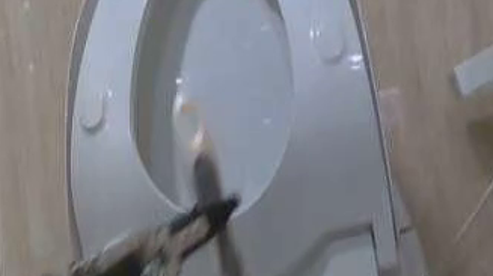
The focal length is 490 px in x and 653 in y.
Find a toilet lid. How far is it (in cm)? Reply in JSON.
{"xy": [205, 18], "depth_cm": 67.1}
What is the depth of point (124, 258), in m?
0.31
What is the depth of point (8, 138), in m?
0.97
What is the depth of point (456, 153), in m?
0.82
